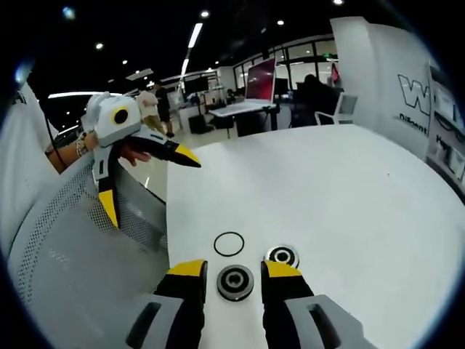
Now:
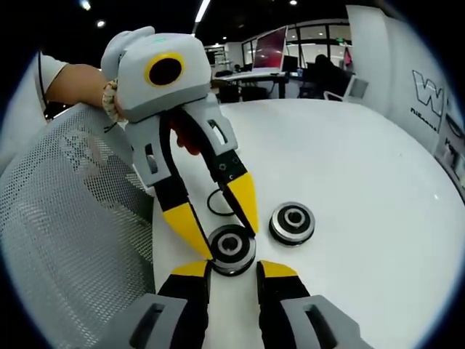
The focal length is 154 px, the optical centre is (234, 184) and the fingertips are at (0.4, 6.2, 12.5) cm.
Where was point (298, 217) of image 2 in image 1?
[285, 256]
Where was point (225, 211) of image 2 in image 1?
[230, 253]
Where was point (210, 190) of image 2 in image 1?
[215, 234]
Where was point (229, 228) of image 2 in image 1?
[233, 268]
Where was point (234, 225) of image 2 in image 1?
[237, 265]
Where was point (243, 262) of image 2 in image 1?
[245, 292]
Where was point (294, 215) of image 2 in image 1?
[282, 255]
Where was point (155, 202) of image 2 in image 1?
[164, 235]
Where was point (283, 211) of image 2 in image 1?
[274, 253]
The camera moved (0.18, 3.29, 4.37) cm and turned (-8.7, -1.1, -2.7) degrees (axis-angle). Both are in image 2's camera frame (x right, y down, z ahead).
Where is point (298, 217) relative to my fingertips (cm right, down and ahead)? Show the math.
In image 1: (285, 256)
Lens distortion: large, but it has little effect on this depth
Without the rotation = (285, 256) rotated by (8.7, 1.1, 2.7) degrees = (283, 232)
Disparity in x = 283 − 298 = -15 px
Pixels from centre = 283 − 234 = 49 px
Depth = (focal length × move right − pixels from centre × move ahead) ÷ disparity = (154 × 0.18 − 49 × 4.37) ÷ (-15) = (27.72 − 214.13) ÷ (-15) = -186.41 ÷ (-15) = 12.4 cm
Right of the camera ≈ 5.6 cm
Down from the camera ≈ 2.8 cm
Offset = (right, down, depth) − fingertips = (5.6, 2.8, 12.4) − (0.4, 6.2, 12.5) = (5.2, -3.4, -0.1) cm
Between the fingers? no
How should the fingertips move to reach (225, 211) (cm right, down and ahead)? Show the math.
In image 1: (230, 253)
Lens distortion: too large to triangulate
Estimated depth ≈ 16.8 cm
Right of the camera = (x − centre x) × depth ÷ focal length = (225 − 234) × 16.8 ÷ 154 = -1.0 cm
Down from the camera = (y − centre y) × depth ÷ focal length = (211 − 184) × 16.8 ÷ 154 = 2.9 cm
Offset = (right, down, depth) − fingertips = (-1.0, 2.9, 16.8) − (0.4, 6.2, 12.5) = (-1.4, -3.3, 4.3) cm
Between the fingers? no
